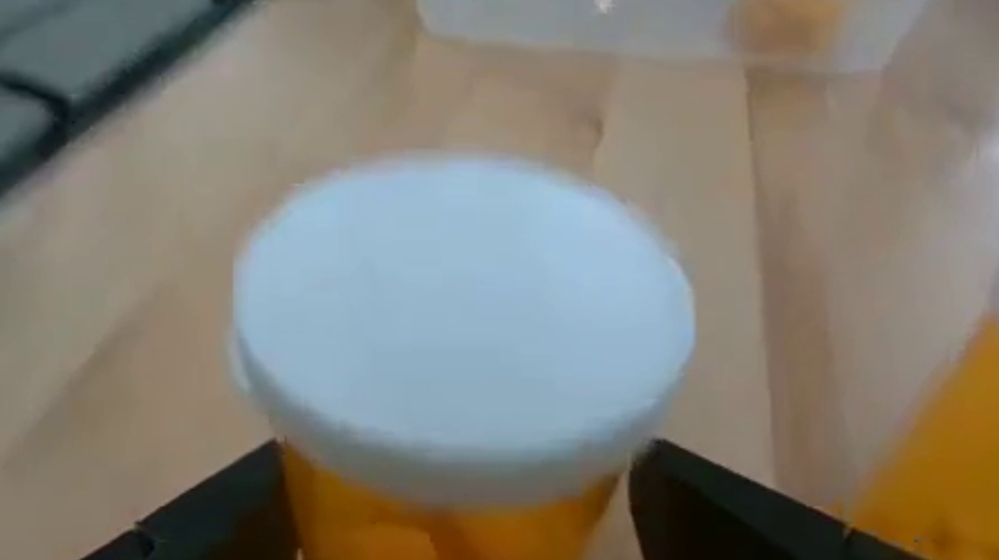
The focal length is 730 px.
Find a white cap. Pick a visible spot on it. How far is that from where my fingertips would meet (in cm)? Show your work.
Where the fingertips would meet: pixel (479, 466), depth ≈ 10.9 cm
White cap: pixel (464, 321), depth ≈ 7.1 cm
Forward = object depth - fingertip depth = 7.1 - 10.9 = -3.8 cm
Right of the fingertips ≈ -0.5 cm
Down from the fingertips ≈ -2.1 cm
Total distance = √(forward² + right² + down²) = √((-3.8)² + (-0.5)² + (-2.1)²) = 4.4 cm
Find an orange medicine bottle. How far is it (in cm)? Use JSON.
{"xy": [997, 496], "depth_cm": 8.1}
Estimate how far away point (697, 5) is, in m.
0.254
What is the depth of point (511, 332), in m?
0.070
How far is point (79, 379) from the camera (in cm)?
15.4
